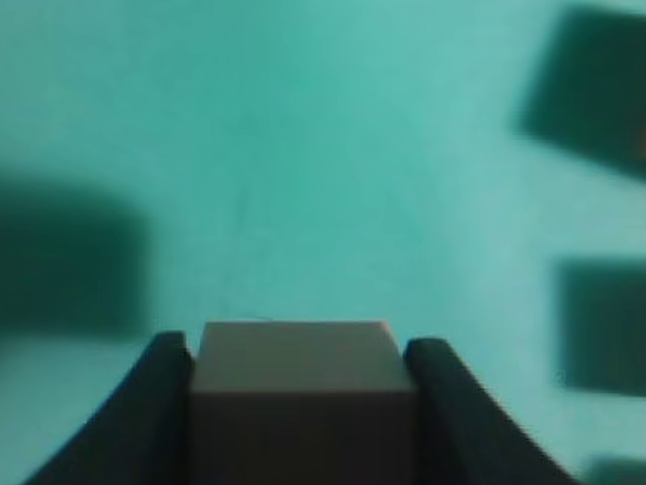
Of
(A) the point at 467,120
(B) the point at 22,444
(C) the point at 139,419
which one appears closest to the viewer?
(C) the point at 139,419

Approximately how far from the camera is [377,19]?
0.597 ft

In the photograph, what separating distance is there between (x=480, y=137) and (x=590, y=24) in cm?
3.4

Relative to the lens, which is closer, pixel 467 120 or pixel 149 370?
pixel 149 370

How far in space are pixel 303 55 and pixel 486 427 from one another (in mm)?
113

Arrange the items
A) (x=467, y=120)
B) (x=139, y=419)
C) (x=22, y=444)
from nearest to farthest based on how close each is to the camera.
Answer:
(x=139, y=419) < (x=467, y=120) < (x=22, y=444)

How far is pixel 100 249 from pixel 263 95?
54 mm

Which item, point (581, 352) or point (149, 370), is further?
point (581, 352)

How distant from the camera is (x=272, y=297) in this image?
197mm

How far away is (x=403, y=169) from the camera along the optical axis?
18.8cm

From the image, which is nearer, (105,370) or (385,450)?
(385,450)

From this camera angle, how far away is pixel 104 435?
90mm

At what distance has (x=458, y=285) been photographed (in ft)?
0.63

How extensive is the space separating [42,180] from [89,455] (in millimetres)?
122

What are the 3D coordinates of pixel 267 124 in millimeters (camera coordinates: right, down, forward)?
(-13, -27, 188)

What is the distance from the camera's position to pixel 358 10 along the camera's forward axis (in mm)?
182

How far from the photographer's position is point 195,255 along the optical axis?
19.6cm

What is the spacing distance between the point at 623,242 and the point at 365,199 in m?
0.06

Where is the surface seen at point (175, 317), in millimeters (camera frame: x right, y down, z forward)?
(-36, 18, 200)

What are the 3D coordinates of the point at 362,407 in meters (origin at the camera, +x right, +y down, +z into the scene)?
(0.005, 0.020, 0.103)

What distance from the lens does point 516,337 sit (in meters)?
0.19

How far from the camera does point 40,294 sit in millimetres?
201

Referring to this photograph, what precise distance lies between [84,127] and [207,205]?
3.5 centimetres
